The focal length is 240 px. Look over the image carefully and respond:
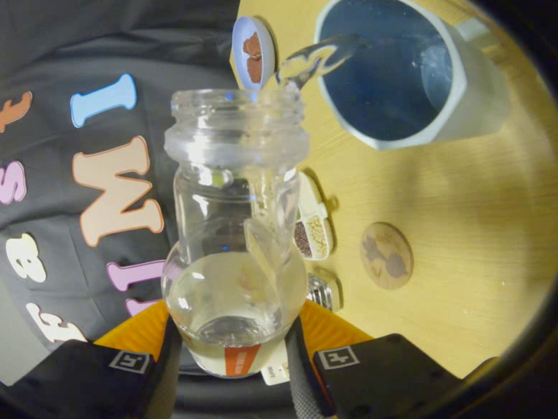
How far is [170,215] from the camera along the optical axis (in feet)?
2.134

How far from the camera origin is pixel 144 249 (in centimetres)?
63.5

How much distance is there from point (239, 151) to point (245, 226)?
1.11 inches

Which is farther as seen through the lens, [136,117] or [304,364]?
[136,117]

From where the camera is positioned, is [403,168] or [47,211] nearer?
[403,168]

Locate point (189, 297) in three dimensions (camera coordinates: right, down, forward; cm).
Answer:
(-3.5, 4.2, 8.5)

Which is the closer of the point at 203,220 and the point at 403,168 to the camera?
the point at 203,220

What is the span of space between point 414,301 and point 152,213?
27.22 inches

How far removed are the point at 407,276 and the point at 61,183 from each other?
95.4cm

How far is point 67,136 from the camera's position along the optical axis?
52.9 centimetres

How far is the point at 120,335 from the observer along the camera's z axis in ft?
0.249

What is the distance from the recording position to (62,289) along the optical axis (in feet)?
1.809

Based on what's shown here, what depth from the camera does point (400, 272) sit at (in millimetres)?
268

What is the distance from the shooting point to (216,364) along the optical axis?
0.345ft

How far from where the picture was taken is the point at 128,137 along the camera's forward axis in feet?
1.961

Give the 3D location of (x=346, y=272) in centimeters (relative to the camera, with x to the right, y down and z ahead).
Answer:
(12.2, 12.5, 39.2)

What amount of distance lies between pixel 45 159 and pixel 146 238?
0.536 m

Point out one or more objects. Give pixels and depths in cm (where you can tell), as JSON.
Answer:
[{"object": "small blue-rimmed disc", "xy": [253, 53], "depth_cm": 38.9}, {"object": "cup", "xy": [477, 104]}, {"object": "round brown coaster", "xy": [386, 256], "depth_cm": 29.0}, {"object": "yellow wooden table", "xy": [475, 221]}, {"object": "clear glass bottle", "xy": [236, 221]}]
